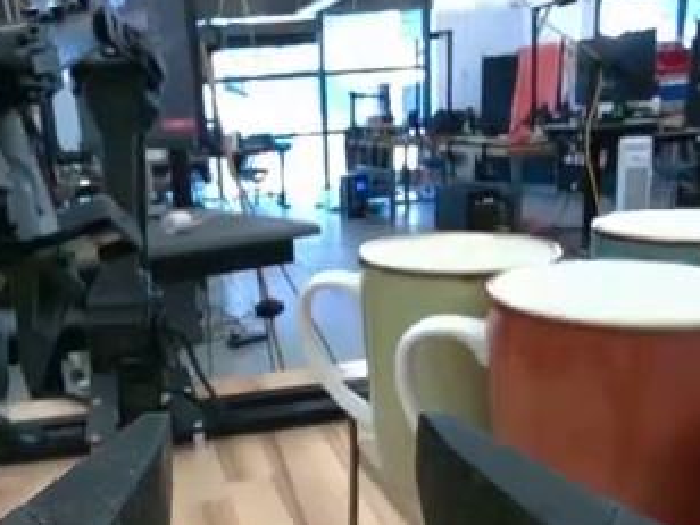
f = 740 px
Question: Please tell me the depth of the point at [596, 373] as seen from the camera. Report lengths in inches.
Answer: Approximately 9.9 in.

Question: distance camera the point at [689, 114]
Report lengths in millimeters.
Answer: Approximately 4772 mm.

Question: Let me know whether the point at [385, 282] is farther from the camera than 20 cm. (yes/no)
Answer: Yes.

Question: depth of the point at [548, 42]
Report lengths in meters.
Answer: Approximately 5.553 m.

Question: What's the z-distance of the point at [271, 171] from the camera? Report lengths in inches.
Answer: Approximately 216.5 in.

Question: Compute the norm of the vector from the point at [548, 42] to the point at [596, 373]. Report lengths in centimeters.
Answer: Approximately 567.6 cm.

